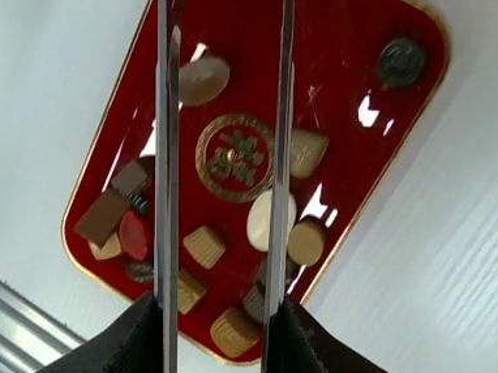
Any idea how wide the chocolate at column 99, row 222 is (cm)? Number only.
2.2
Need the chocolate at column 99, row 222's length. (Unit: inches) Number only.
1.4
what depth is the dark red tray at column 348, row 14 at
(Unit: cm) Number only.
27.8
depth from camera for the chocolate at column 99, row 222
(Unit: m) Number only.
0.333
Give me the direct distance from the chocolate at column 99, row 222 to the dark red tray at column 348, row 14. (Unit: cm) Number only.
19.5
